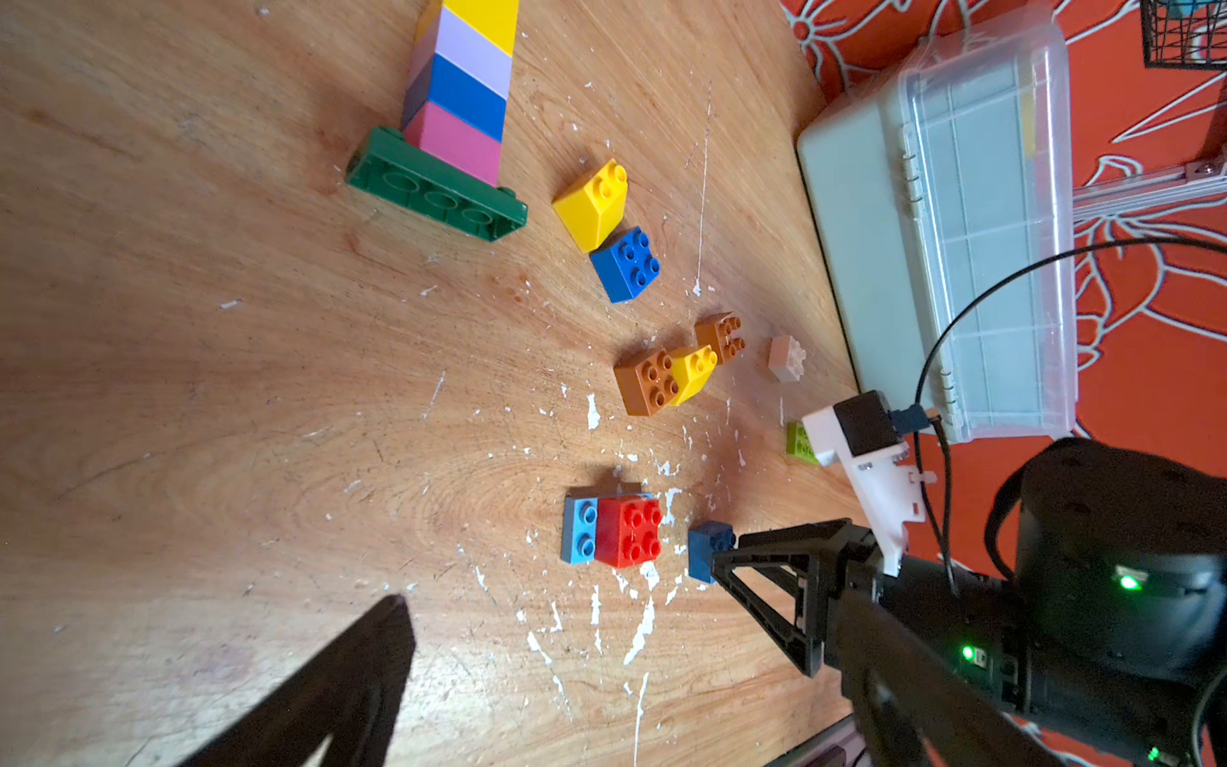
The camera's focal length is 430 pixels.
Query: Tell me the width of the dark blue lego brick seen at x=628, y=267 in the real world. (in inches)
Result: 1.4 inches
